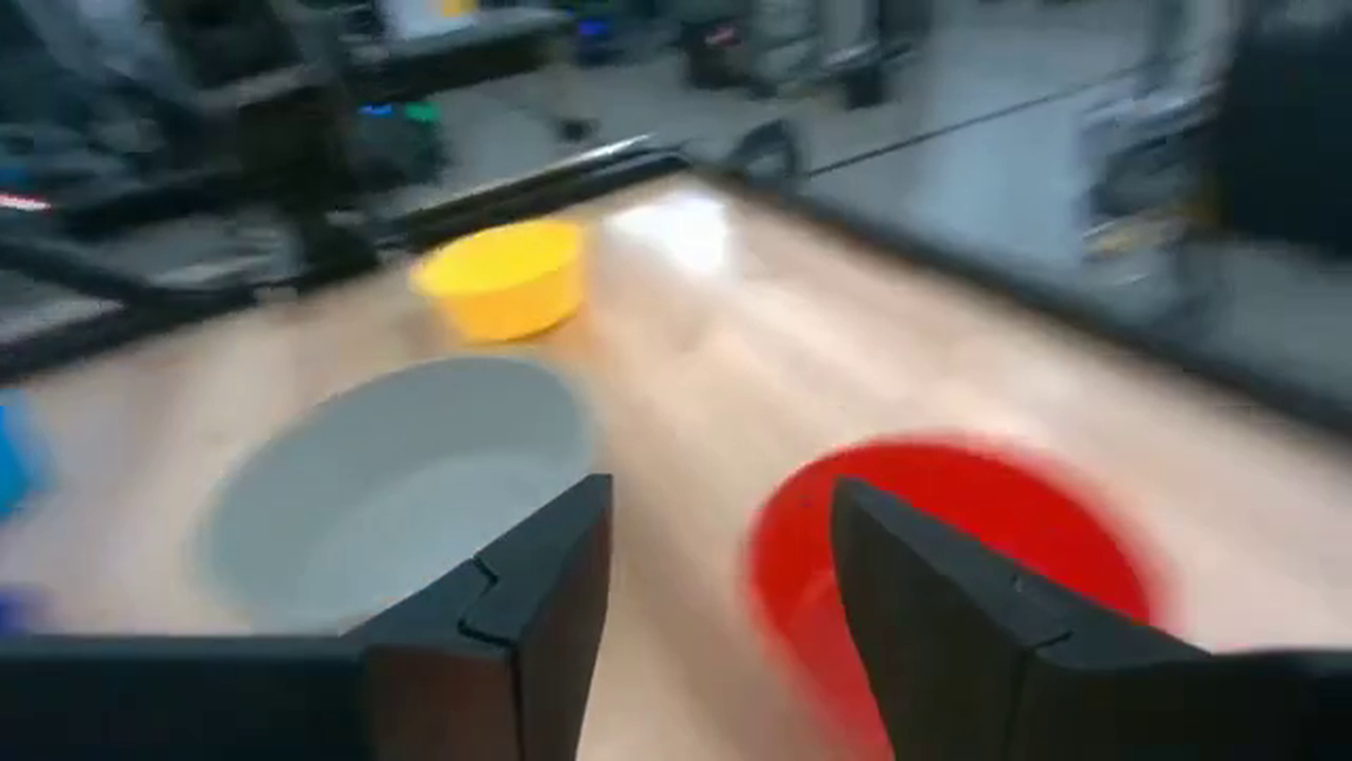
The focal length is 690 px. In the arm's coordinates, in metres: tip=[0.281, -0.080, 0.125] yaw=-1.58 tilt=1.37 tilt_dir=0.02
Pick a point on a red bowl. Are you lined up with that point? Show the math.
Red bowl: at (1015, 512)
Spot straight below the gripper: below the image
Gap right in the image ≈ 0.098 m
Gap up in the image ≈ 0.099 m
Image right, in the arm's axes = (cos(yaw), sin(yaw)) = (cos(-1.58), sin(-1.58)) = (-0.009, -1.000)
Image up, in the arm's axes = (-sin(yaw), cos(yaw)) = (1.000, -0.009)
Move = gap right × image right + gap up × image up = 0.098 × (-0.009, -1.000) + 0.099 × (1.000, -0.009) = (0.098, -0.099) m
Target = tip + move = (0.281, -0.080) + (0.098, -0.099) = (0.379, -0.179) m
Length of the move = √(0.098² + (-0.099)²) = 0.139 m
Lined up (within 0.02 m)? 0.139 ≥ 0.02, so no
